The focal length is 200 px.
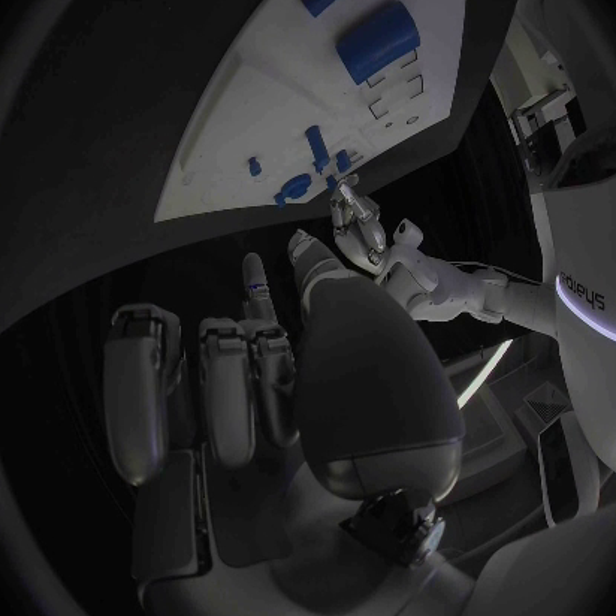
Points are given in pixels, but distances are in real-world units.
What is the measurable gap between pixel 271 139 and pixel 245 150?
0.090 ft

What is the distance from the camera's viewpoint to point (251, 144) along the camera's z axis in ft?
0.554

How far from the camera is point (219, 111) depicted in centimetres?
10.9

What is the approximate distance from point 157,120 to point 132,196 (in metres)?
0.095

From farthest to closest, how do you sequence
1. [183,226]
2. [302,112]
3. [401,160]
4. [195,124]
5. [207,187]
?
[401,160], [183,226], [207,187], [302,112], [195,124]

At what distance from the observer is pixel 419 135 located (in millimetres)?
313

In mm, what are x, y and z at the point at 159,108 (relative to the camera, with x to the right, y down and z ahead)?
(-106, -113, 91)

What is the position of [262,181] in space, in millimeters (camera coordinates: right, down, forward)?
(-66, -147, 266)

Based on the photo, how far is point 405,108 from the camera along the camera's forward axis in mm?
192

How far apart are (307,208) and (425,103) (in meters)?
0.396

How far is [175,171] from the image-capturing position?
0.513 feet

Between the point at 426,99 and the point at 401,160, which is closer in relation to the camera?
the point at 426,99

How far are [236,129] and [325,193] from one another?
0.386 meters

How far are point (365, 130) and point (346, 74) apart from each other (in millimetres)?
123

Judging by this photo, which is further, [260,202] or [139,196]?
[260,202]

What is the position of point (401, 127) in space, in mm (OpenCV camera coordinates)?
(146, -221, 244)

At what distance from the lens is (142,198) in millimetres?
168

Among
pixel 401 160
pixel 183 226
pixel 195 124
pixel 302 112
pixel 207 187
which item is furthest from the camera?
pixel 401 160

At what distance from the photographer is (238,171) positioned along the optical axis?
0.207m

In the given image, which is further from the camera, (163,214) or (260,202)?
(260,202)

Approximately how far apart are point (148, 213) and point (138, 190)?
0.053 meters

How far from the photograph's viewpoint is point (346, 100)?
6.26 inches

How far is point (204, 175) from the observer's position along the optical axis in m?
0.179
